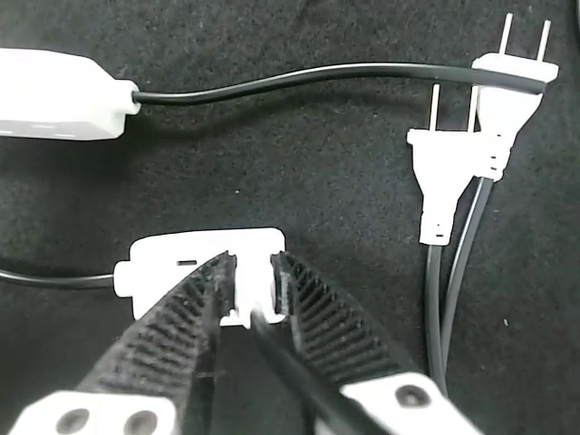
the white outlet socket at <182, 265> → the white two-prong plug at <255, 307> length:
2.9 cm
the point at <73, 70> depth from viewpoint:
11.5 cm
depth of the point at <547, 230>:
14.0 cm
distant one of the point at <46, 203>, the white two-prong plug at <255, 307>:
the point at <46, 203>
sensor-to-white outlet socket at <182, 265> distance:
13.5 cm
